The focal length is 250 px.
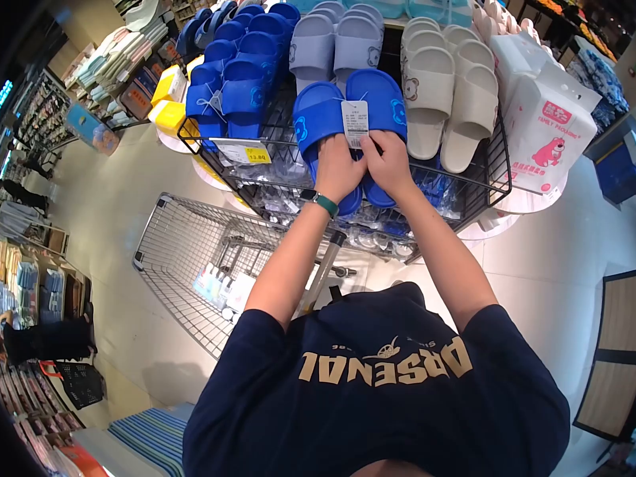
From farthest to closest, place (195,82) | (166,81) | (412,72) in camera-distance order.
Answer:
1. (166,81)
2. (195,82)
3. (412,72)

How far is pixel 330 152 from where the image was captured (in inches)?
15.57

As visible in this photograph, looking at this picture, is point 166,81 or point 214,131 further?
point 166,81

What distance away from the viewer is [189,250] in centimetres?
109.9

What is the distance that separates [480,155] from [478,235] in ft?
1.098

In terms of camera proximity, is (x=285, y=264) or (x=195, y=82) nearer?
(x=285, y=264)

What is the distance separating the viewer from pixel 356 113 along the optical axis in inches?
13.47

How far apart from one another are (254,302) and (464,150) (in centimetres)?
53.4

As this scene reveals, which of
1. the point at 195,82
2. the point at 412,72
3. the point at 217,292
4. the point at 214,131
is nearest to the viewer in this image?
the point at 412,72

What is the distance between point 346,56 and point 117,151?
273.2cm

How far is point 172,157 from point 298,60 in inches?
63.18

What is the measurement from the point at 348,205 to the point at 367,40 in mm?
382

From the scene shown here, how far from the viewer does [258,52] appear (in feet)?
1.440

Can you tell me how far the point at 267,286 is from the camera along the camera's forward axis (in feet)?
1.186

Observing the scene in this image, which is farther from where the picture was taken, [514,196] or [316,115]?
[514,196]

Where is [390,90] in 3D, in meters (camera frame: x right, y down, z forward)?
(0.127, -0.273, 0.374)

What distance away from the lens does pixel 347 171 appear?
15.28 inches

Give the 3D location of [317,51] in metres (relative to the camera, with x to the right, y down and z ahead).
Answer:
(-0.010, -0.423, 0.434)

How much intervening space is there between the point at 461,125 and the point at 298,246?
40.6cm

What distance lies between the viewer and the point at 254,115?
489mm

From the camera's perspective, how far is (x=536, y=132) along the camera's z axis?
0.319 metres

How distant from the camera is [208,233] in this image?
3.668 feet

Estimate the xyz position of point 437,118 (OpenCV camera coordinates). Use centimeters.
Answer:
(24.9, -25.9, 43.2)
